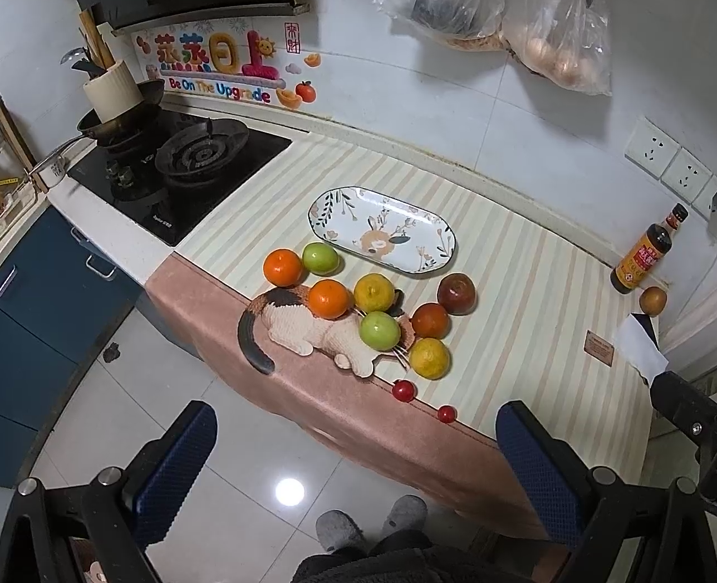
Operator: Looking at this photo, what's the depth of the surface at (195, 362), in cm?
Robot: Somewhere near 128.3 centimeters.
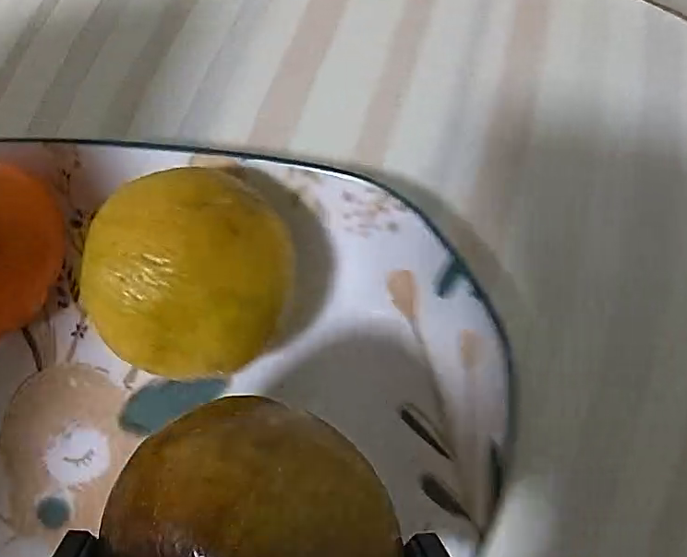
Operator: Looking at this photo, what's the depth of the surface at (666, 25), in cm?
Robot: Somewhere near 21.3 centimeters.
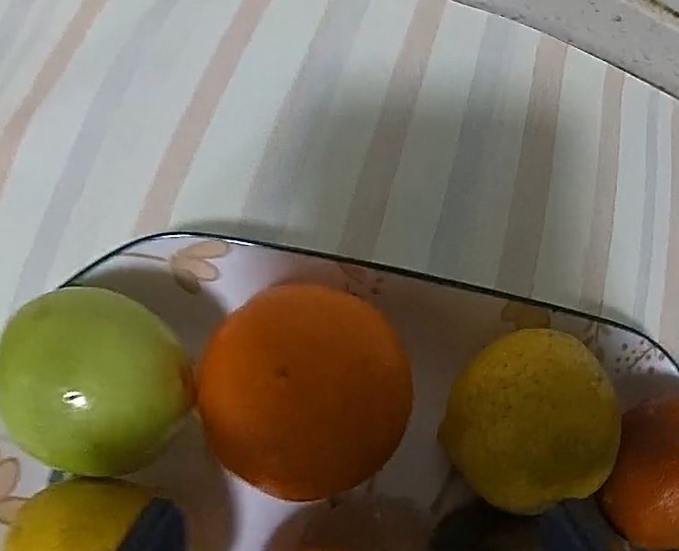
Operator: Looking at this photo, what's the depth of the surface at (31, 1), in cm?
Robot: Somewhere near 23.0 centimeters.
